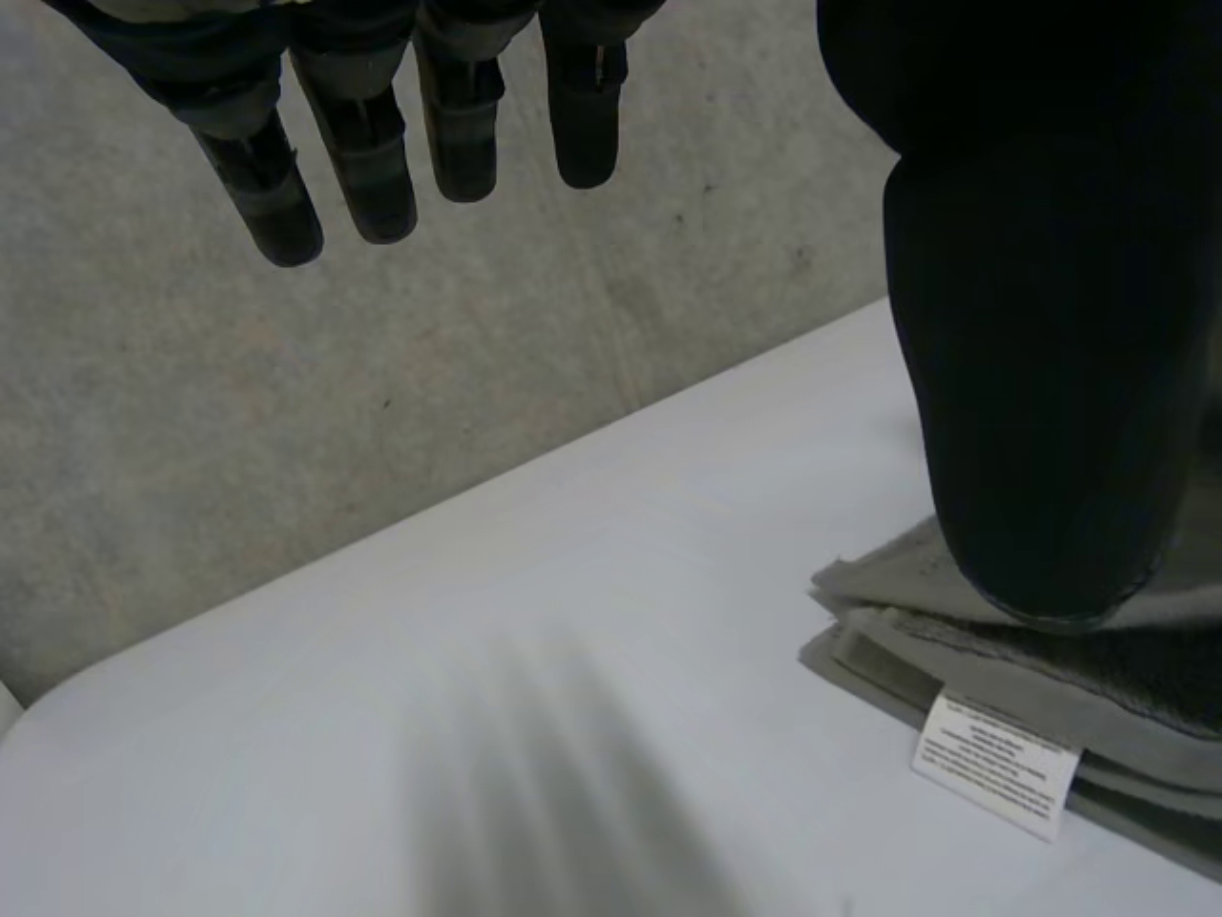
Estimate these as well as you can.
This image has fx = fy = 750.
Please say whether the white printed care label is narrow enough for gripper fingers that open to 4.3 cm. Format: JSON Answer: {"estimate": true}
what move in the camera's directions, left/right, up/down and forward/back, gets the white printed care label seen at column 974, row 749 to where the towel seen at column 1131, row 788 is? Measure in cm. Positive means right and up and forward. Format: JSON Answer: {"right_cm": 3.3, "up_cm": -0.1, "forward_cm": -2.6}
